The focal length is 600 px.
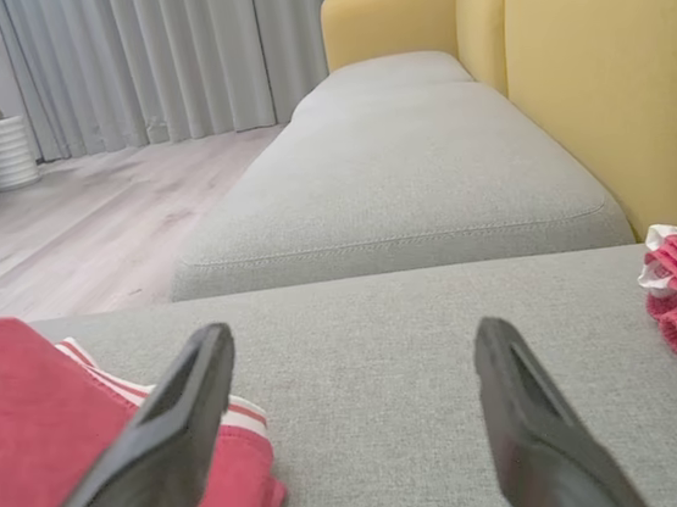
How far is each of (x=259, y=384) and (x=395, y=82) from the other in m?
1.66

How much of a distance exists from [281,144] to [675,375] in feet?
3.36

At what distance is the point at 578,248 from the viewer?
0.66 metres

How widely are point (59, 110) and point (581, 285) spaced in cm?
431.2

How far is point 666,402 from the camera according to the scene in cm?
27.9

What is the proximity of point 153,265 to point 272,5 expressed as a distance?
8.220ft

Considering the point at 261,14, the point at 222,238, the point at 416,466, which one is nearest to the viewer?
the point at 416,466

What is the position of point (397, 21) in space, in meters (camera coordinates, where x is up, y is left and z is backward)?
(1.072, -0.270, -2.844)

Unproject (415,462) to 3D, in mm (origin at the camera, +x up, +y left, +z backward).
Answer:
(-96, -35, -268)

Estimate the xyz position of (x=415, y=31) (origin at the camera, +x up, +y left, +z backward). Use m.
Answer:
(1.025, -0.354, -2.835)

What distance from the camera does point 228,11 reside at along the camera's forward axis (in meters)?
3.78

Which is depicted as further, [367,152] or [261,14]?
[261,14]

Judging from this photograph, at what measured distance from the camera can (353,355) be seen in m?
0.36

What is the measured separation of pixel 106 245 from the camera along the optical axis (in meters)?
2.06

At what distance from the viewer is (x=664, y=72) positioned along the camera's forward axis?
0.62 m

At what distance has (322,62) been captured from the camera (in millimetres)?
3847

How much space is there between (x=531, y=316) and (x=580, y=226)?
33.9cm

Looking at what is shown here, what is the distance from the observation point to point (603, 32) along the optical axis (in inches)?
31.22

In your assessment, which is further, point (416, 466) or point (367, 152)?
point (367, 152)

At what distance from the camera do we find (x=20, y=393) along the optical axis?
0.19 m

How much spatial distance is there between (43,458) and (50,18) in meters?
4.35

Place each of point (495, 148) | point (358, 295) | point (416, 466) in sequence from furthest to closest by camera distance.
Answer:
point (495, 148)
point (358, 295)
point (416, 466)
